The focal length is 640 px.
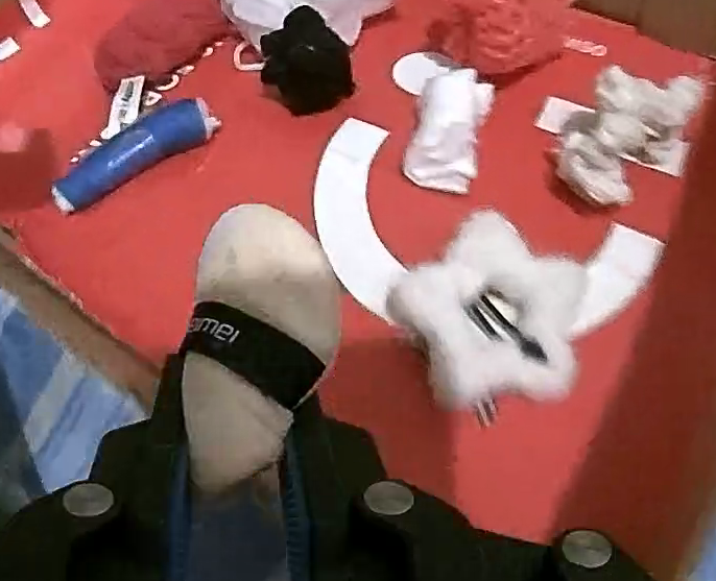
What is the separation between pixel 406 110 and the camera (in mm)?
269

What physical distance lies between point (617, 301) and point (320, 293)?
0.469 ft

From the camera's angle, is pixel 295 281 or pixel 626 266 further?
pixel 626 266

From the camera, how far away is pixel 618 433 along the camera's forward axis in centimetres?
18.2

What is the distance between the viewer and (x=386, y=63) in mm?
287

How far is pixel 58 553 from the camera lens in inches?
2.61

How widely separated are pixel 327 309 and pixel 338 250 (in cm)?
13.0

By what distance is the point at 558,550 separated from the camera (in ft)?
0.248

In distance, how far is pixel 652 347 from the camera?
0.641 ft

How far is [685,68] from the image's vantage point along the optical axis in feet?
0.867

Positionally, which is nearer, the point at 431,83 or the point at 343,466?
the point at 343,466

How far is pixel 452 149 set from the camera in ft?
0.753

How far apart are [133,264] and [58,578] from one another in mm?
190

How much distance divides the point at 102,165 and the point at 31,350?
87 mm

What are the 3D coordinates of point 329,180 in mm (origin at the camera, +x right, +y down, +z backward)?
(-11, -43, -250)

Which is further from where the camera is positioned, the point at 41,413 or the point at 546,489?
the point at 41,413

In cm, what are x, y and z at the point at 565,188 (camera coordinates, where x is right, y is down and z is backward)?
(8.1, -3.7, -23.9)

